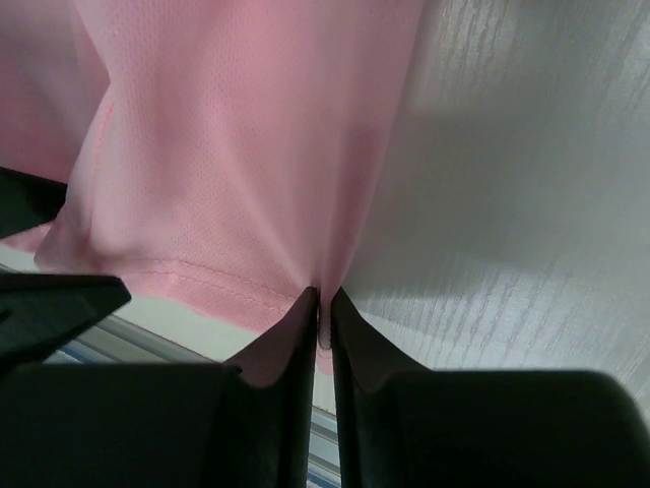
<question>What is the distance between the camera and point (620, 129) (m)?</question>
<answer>0.087m</answer>
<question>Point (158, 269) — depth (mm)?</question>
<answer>171mm</answer>
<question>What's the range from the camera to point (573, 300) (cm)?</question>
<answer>11.1cm</answer>
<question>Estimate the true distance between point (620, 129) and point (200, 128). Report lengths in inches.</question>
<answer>4.5in</answer>
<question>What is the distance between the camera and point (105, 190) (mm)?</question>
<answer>153mm</answer>
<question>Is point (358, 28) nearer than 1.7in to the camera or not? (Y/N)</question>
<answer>N</answer>
